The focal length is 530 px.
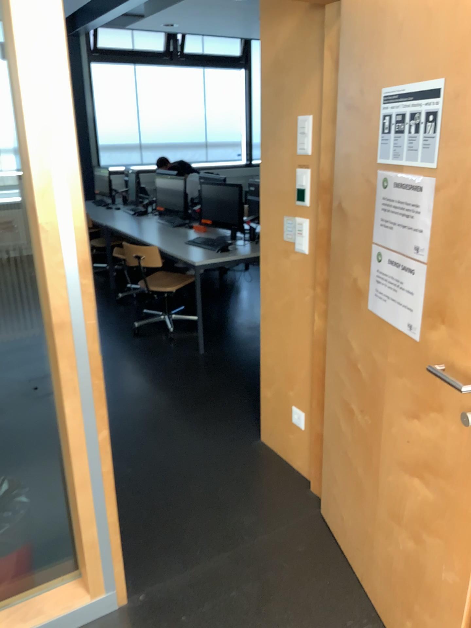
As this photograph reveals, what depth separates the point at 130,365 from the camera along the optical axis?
3836 millimetres

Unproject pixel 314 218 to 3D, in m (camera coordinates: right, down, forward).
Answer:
(0.32, -0.35, 2.09)

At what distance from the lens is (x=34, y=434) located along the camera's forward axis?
2984 mm

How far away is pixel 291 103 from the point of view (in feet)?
6.97

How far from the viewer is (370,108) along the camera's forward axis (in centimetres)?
152

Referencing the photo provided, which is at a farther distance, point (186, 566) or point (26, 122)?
point (186, 566)

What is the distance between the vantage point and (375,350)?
5.32ft

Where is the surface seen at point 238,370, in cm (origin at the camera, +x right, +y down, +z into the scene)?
(2, 45, 374)

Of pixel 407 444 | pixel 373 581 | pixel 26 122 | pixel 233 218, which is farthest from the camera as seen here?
pixel 233 218

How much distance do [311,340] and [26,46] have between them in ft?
4.84

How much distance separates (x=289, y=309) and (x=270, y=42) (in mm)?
1129

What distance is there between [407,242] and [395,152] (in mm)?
248

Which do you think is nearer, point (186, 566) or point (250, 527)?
point (186, 566)

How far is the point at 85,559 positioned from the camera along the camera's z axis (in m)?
1.77

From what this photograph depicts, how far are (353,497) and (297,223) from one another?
1.14 meters

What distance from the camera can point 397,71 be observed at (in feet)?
4.45

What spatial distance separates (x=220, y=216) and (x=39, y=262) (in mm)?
3288

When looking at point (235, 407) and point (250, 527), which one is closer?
point (250, 527)

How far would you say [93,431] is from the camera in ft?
5.40

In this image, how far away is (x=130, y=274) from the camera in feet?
14.4

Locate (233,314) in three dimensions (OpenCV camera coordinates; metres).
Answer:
(-0.01, 0.06, 4.80)

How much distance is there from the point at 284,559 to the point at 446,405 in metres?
1.12

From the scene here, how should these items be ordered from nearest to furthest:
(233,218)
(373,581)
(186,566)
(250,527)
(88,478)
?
(88,478), (373,581), (186,566), (250,527), (233,218)
